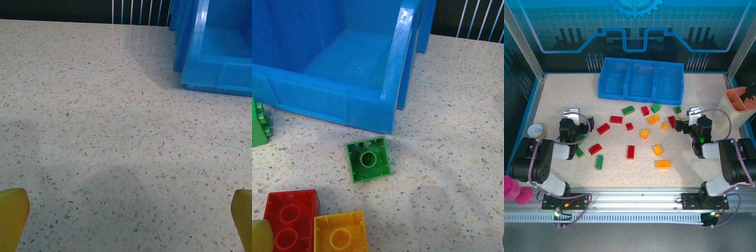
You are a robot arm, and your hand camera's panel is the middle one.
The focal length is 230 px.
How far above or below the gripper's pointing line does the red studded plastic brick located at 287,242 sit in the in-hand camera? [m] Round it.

0.04 m down.

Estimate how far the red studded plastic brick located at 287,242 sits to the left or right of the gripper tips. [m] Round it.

It's 0.06 m to the left.

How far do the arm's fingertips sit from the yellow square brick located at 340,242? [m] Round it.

Distance is 0.07 m.

